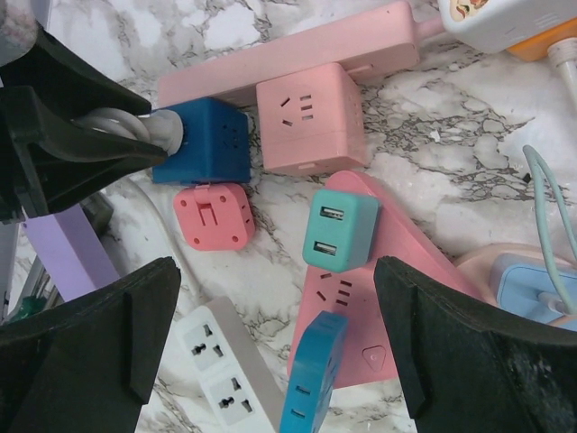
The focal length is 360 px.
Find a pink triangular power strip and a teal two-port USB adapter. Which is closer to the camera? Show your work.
Pink triangular power strip: pixel (400, 220), depth ≈ 20.6 cm
Teal two-port USB adapter: pixel (338, 229), depth ≈ 17.5 cm
Depths: 17.5 < 20.6
Closer: teal two-port USB adapter
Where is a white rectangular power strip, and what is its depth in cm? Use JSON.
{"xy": [225, 371], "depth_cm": 29.3}
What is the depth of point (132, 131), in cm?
22.4
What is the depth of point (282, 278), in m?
0.301
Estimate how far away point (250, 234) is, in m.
0.296
